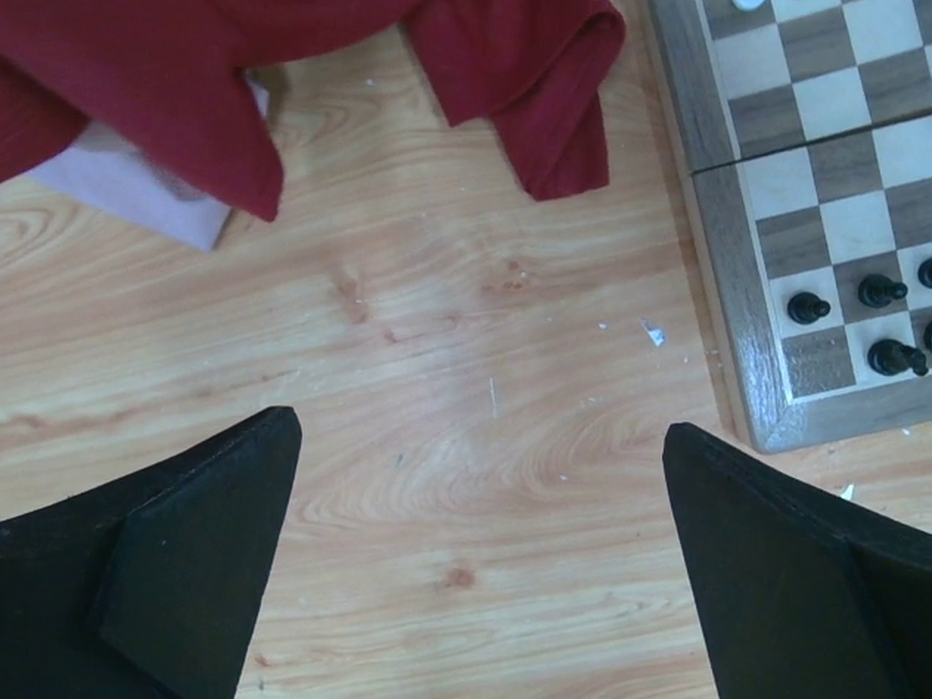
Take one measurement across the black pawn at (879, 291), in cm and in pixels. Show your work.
Actual span ~ 2.2 cm
Edge pixels: (859, 291), (907, 291)
Span in pixels = 907 - 859 = 48 px
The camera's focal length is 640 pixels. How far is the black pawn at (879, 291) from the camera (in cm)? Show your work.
Distance = focal length * actual span / span in pixels = 640 * 2.2 / 48 = 29.3 cm
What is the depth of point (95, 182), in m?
0.335
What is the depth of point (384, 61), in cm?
34.6
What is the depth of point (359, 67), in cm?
34.7
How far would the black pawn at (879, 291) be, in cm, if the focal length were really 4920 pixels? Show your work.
Distance = focal length * actual span / span in pixels = 4920 * 2.2 / 48 = 225.5 cm
